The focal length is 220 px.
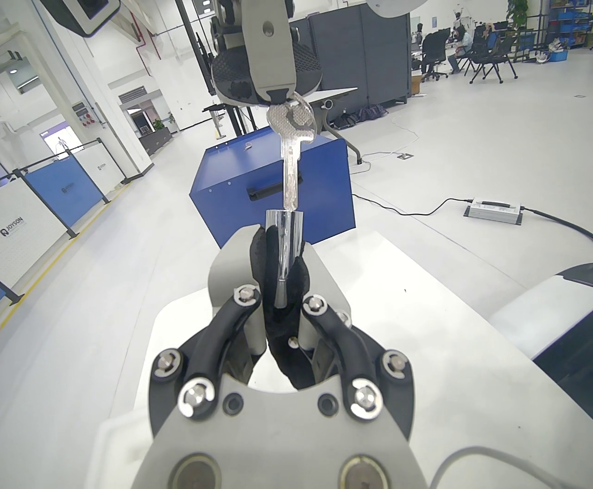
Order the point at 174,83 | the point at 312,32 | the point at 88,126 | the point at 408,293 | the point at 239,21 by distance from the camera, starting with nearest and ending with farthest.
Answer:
the point at 239,21
the point at 408,293
the point at 312,32
the point at 88,126
the point at 174,83

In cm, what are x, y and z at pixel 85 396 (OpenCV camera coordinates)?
(-106.9, 79.7, 109.8)

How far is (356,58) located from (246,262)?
15.574ft

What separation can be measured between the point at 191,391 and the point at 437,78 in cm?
702.6

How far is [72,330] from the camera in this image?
157.7 centimetres

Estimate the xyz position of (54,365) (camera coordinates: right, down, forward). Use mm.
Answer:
(-1515, 774, 1334)

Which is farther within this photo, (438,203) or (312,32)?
(312,32)

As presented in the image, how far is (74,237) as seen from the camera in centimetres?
340.7

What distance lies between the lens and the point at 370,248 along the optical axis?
1.708 feet

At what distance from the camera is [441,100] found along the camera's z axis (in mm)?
3511

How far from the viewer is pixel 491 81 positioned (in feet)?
11.992

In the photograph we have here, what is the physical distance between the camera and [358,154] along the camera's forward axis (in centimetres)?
234.4

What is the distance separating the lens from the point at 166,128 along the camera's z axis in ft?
21.483

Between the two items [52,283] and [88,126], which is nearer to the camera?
[52,283]

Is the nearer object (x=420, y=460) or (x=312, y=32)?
(x=420, y=460)

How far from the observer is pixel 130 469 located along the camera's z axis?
0.268 metres

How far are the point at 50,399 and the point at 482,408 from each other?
6.368ft

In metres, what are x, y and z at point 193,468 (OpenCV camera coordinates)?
(-0.020, 0.050, 0.047)

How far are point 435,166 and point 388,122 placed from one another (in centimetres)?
185.8

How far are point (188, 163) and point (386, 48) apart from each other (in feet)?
14.470

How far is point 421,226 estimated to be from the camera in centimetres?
143.2

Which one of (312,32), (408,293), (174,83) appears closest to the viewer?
(408,293)

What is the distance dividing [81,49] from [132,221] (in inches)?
162.48
